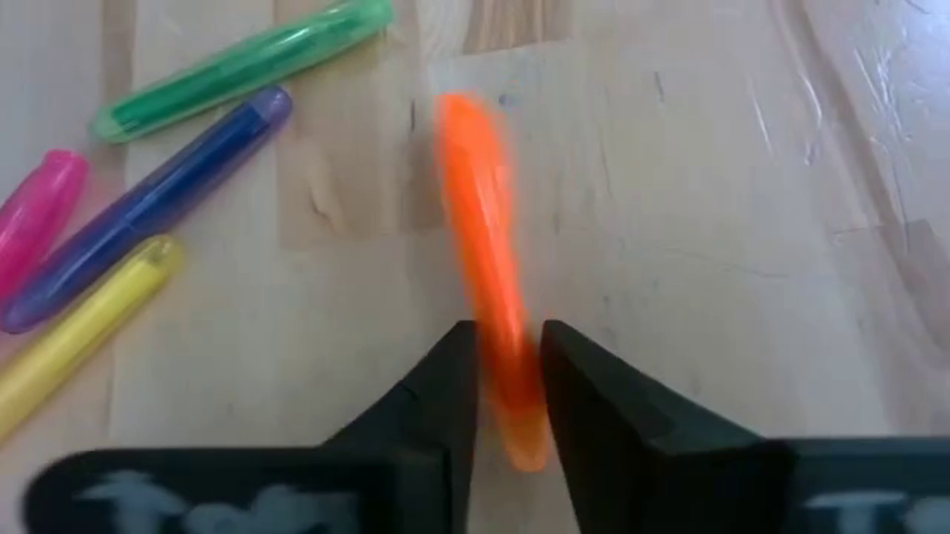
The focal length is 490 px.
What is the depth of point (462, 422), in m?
0.072
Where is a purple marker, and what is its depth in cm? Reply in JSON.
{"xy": [155, 200], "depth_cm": 12.2}
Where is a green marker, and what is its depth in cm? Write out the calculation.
Location: (244, 67)
Opposite edges: (234, 44), (253, 91)
Size in the image = √((253 - 234)² + (91 - 44)²) = 51 px
Actual size ≈ 1.3 cm
Depth = focal length × actual size / size in the image = 490 × 1.3 / 51 = 12.5 cm
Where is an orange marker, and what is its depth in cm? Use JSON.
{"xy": [489, 275], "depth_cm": 10.7}
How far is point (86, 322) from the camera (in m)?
0.116
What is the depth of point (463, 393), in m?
0.072
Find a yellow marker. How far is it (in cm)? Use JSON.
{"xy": [82, 334], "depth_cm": 11.5}
